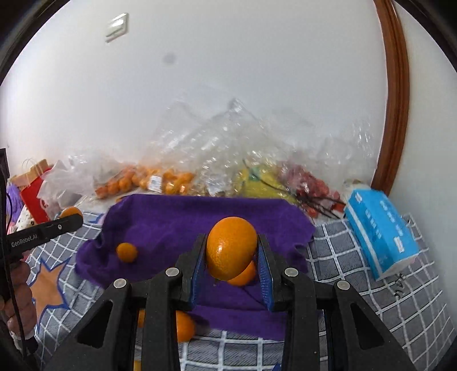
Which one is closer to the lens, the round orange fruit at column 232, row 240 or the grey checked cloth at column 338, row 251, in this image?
round orange fruit
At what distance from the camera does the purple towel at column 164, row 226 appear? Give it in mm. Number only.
314
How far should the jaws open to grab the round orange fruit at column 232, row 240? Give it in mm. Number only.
30
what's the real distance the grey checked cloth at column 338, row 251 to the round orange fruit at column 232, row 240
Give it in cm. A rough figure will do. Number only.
22
